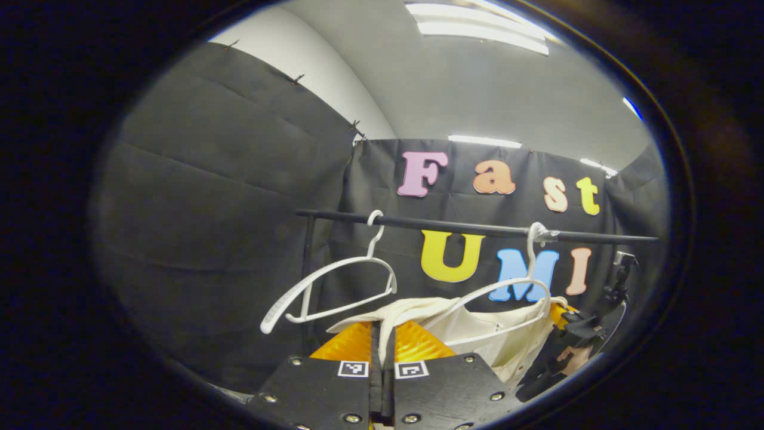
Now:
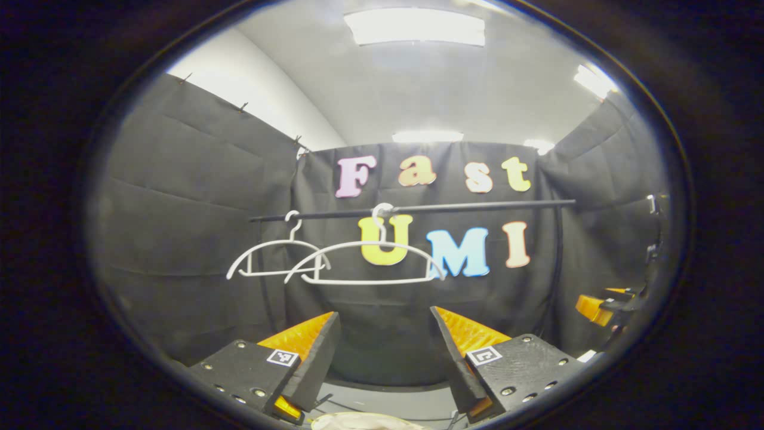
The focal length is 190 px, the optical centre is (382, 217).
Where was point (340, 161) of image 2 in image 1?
[405, 154]
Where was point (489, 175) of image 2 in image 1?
[565, 194]
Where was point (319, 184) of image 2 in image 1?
[377, 177]
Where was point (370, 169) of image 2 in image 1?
[440, 168]
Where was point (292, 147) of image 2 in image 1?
[349, 132]
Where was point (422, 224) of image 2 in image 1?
[495, 241]
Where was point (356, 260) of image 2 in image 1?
[412, 270]
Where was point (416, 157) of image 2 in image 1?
[494, 162]
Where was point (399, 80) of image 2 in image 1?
[463, 84]
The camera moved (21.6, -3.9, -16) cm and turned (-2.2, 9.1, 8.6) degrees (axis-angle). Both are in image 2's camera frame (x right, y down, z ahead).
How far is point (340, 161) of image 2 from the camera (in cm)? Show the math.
Match in image 1: (405, 154)
Lens distortion: too large to triangulate
Depth ≈ 135.5 cm
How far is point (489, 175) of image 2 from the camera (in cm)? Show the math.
Match in image 1: (565, 194)
Lens distortion: too large to triangulate
Depth ≈ 103.3 cm
